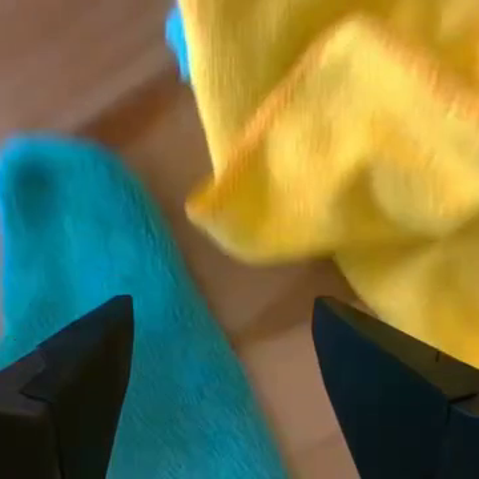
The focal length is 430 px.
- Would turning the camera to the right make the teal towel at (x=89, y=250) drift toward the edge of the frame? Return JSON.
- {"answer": "yes"}
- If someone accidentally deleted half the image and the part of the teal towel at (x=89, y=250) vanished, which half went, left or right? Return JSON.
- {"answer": "left"}
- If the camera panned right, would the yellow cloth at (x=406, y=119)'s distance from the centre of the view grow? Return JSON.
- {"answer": "no"}
